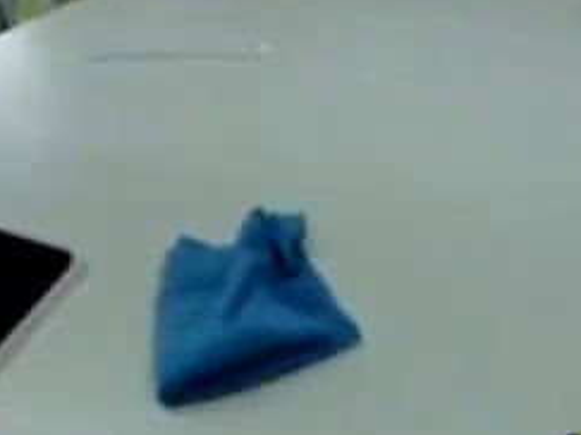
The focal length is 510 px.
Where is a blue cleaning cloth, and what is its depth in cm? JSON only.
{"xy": [252, 314], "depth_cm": 24.6}
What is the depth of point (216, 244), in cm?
31.8
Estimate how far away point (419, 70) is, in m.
0.550
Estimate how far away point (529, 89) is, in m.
0.497
